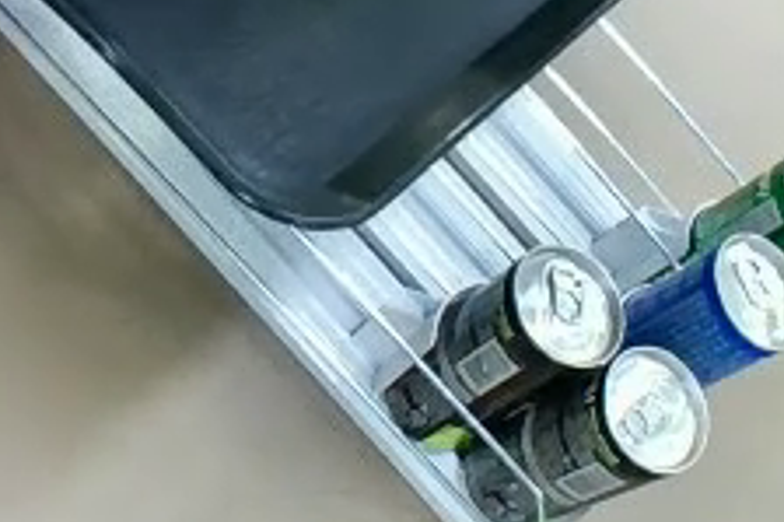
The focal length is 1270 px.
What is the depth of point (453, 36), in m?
0.47
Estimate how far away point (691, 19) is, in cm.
75.1
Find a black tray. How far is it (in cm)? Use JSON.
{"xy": [320, 47], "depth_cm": 44.2}
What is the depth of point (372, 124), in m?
0.44
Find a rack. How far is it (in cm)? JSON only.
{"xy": [351, 299], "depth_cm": 58.3}
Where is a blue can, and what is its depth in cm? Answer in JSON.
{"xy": [729, 310], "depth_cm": 48.6}
